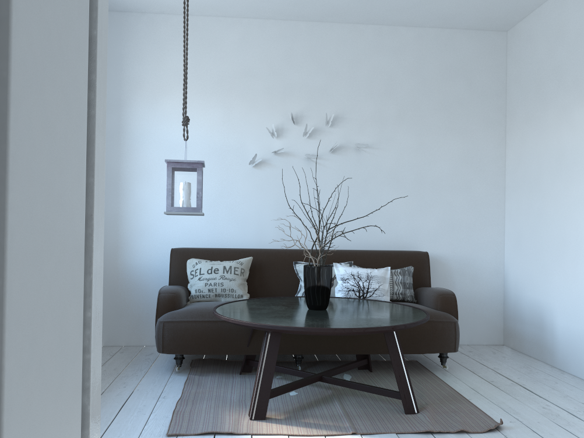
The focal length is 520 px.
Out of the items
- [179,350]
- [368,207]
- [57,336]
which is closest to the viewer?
[57,336]

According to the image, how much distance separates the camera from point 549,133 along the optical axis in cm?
398

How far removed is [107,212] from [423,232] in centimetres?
272

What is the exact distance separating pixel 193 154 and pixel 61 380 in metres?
3.95

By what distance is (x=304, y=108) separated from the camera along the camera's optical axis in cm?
450

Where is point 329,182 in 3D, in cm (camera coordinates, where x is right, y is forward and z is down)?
(33, 450, -32)

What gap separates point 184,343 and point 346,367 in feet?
3.53

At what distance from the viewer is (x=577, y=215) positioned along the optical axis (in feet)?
11.9

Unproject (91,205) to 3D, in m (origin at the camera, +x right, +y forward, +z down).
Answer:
(-0.27, 0.69, -0.02)

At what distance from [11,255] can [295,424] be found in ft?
7.77

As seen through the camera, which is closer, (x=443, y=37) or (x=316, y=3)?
(x=316, y=3)

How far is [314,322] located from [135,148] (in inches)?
97.7

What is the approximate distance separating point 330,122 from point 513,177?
1661 millimetres

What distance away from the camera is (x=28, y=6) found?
47 cm

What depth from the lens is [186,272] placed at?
4097 mm

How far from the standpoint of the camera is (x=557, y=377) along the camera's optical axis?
3553 millimetres

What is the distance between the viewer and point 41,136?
0.50 metres

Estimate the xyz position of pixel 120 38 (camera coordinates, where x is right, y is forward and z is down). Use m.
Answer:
(-1.44, 4.38, -1.52)

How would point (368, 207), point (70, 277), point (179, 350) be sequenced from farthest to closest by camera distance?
point (368, 207), point (179, 350), point (70, 277)

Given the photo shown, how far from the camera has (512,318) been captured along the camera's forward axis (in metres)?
4.47

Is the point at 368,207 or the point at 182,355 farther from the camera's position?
the point at 368,207

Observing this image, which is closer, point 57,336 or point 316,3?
point 57,336

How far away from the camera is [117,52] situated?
4.37 metres
